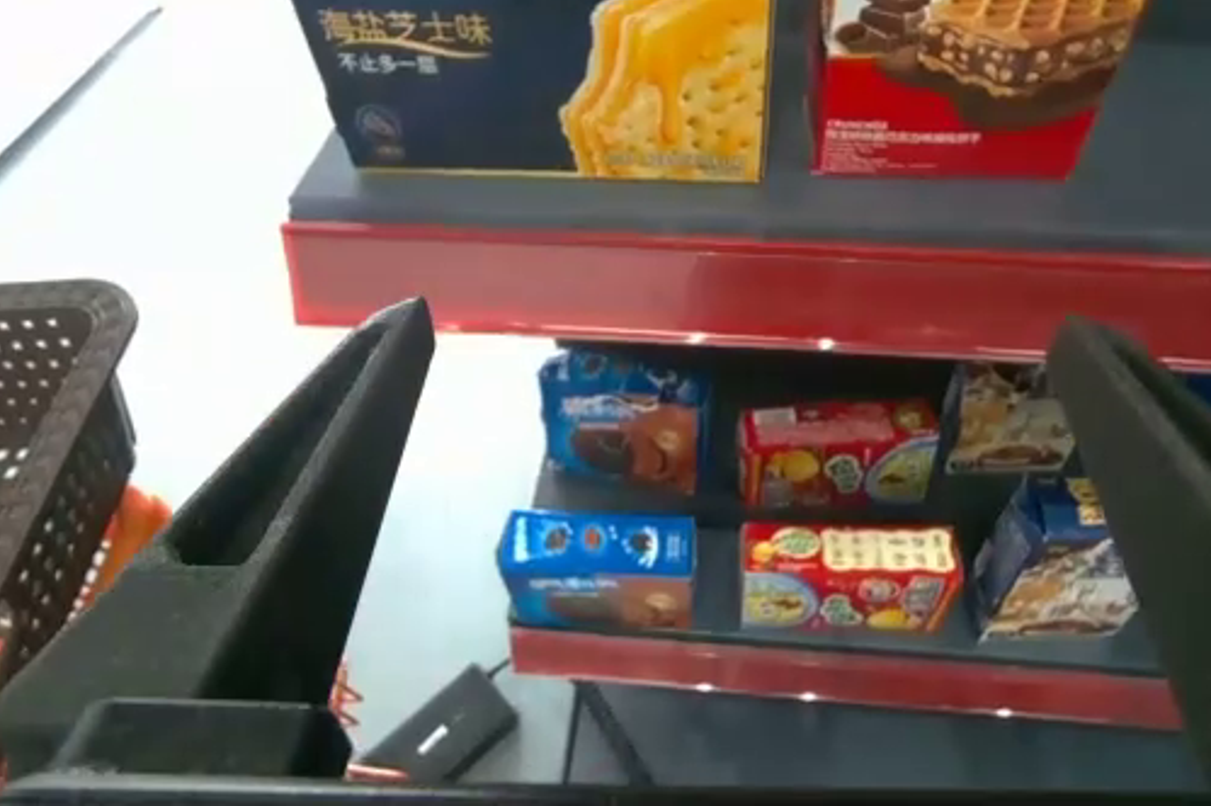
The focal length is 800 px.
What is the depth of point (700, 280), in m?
0.274
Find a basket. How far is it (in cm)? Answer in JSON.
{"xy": [32, 523], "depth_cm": 27.4}
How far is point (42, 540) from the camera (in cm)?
28.3
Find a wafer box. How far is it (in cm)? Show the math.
Location: (976, 27)
Edge pixels: (816, 54), (1124, 54)
Size in pixels = 1124 - 816 = 308 px
True size ≈ 9.6 cm
Distance from the camera = focal length × true size / size in pixels = 800 × 9.6 / 308 = 24.9 cm
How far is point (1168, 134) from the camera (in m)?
0.296
